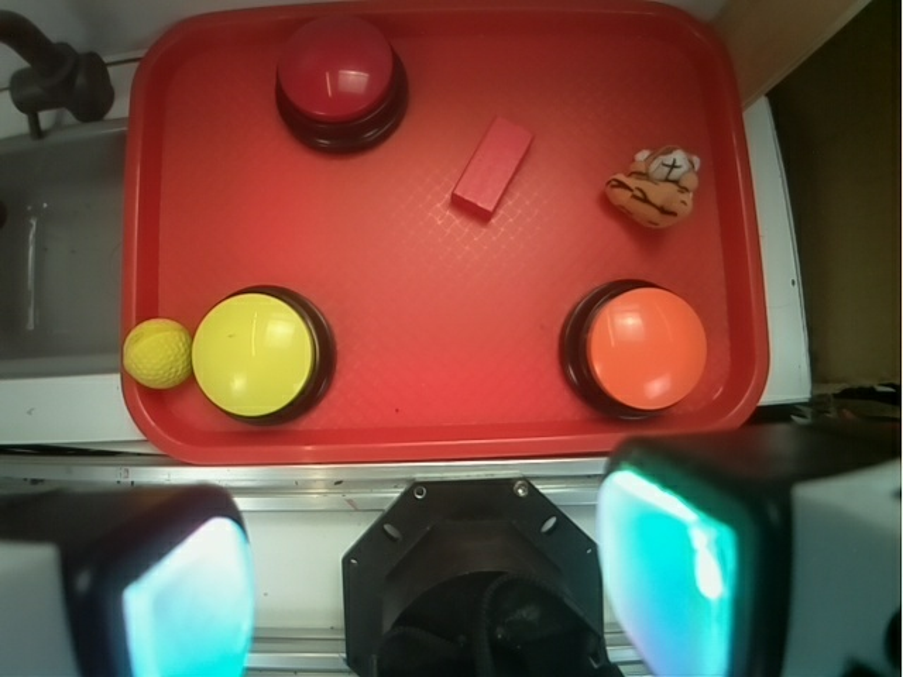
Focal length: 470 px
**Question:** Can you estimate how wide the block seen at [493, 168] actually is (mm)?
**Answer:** Roughly 27 mm.

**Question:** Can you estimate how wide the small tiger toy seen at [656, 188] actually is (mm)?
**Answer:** Roughly 52 mm.

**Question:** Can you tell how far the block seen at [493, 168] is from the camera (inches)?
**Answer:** Roughly 11 in.

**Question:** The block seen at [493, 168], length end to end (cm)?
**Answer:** Roughly 6 cm.

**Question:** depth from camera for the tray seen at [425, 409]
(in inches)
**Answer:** Roughly 11 in.

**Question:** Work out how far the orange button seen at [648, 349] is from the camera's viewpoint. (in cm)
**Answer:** Roughly 26 cm.

